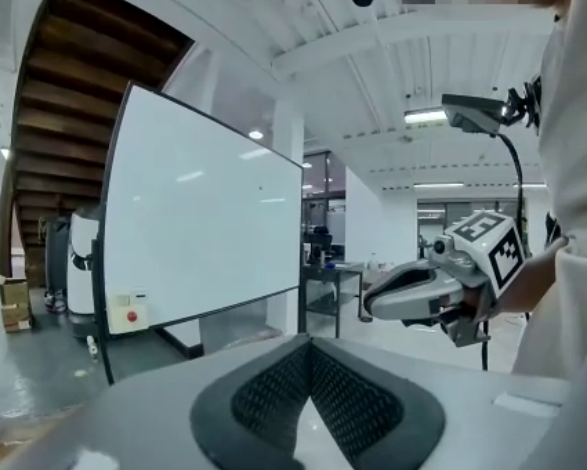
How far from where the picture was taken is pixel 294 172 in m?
1.42

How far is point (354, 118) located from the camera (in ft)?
8.44

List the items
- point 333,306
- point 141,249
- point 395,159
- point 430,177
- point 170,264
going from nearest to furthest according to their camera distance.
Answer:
point 141,249 < point 170,264 < point 333,306 < point 395,159 < point 430,177

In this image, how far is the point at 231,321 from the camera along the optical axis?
6.622 ft

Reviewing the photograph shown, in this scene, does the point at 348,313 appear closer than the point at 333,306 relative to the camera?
No

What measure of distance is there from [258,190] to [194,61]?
5.164 feet

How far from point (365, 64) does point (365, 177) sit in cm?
290.5

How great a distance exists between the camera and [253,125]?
2715mm

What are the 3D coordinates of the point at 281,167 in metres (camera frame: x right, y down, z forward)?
(-0.081, -0.424, 1.281)

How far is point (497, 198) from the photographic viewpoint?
150.24 inches

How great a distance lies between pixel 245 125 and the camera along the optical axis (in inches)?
108.28

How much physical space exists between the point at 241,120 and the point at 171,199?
253.9 cm

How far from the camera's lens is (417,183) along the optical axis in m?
4.26

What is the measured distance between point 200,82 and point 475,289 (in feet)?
6.36

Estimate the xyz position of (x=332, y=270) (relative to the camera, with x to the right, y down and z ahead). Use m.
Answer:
(0.416, 0.382, 2.198)

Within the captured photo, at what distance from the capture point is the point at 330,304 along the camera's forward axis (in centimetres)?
251.7

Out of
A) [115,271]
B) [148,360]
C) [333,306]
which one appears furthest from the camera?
[333,306]

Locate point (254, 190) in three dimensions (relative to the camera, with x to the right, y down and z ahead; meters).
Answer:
(-0.209, -0.241, 1.100)

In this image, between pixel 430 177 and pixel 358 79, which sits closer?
pixel 358 79

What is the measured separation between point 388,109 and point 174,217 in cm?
275.0

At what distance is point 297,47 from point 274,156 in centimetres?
125.5

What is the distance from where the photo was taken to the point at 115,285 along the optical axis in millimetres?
553

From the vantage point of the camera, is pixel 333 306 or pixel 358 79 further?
pixel 333 306
